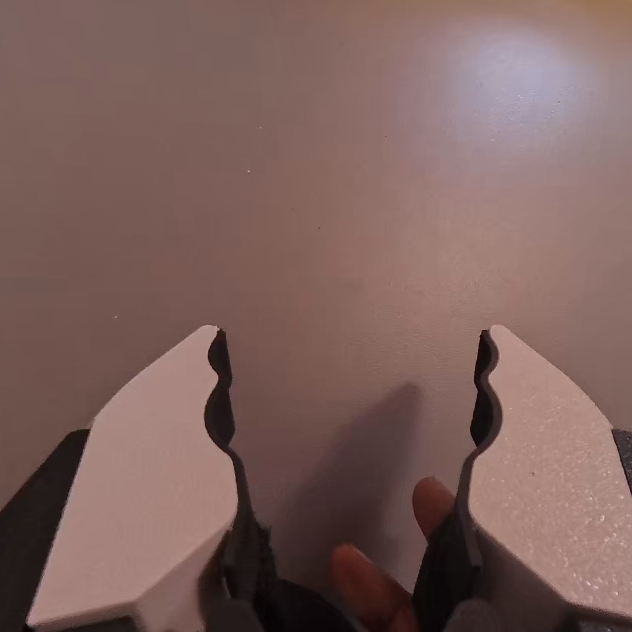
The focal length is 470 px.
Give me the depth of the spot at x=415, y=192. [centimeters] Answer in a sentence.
The depth is 18.0 centimeters.
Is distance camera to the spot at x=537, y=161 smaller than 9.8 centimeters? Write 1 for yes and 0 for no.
0
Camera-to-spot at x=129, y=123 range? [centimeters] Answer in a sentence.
The spot at x=129, y=123 sits about 16.4 centimeters away.
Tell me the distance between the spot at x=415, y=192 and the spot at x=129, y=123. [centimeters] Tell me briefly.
Close to 9.9 centimeters.
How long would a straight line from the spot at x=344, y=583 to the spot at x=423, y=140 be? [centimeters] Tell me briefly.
16.0 centimeters or so.
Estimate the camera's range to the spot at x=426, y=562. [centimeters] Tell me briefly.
Approximately 13.8 centimeters.
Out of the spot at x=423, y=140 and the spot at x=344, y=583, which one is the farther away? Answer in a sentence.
That would be the spot at x=423, y=140.
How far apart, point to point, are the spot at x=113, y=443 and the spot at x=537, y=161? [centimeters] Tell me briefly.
approx 19.1 centimeters
